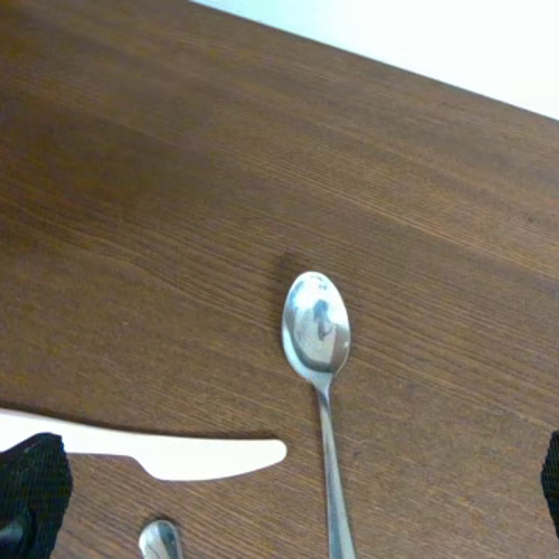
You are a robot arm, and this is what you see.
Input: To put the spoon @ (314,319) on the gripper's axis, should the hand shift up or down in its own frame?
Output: down
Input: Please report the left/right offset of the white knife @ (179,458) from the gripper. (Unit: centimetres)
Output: left 7.2
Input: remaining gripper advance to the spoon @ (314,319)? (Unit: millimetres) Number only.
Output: 185
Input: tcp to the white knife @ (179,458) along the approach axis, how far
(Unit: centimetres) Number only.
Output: 13.4
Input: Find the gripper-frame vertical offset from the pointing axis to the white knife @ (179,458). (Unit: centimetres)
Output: down 13.7
